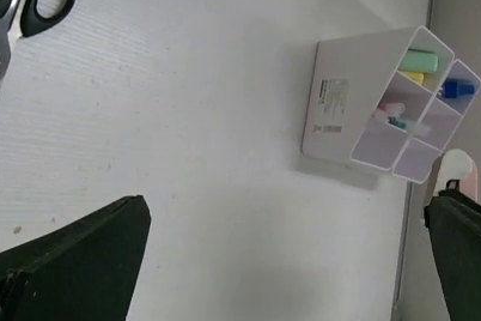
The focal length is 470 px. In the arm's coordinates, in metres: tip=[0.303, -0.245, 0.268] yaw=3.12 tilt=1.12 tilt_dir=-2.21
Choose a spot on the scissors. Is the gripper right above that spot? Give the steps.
Scissors: pixel (13, 17)
Where the gripper would land: (5, 164)
Error right in the picture: about 0.007 m
Error up in the picture: about 0.099 m
Picture right, in the arm's axes = (cos(yaw), sin(yaw)) = (cos(3.12), sin(3.12)) = (-1.000, 0.022)
Picture up, in the arm's axes = (-sin(yaw), cos(yaw)) = (-0.022, -1.000)
Move = error right * picture right + error up * picture up = 0.007 * (-1.000, 0.022) + 0.099 * (-0.022, -1.000) = (-0.009, -0.099) m
New position = tip + move = (0.303, -0.245) + (-0.009, -0.099) = (0.294, -0.344) m
Length of the move = sqrt((-0.009)^2 + (-0.099)^2) = 0.099 m
Lined up (within 0.02 m)? 0.099 >= 0.02, so no
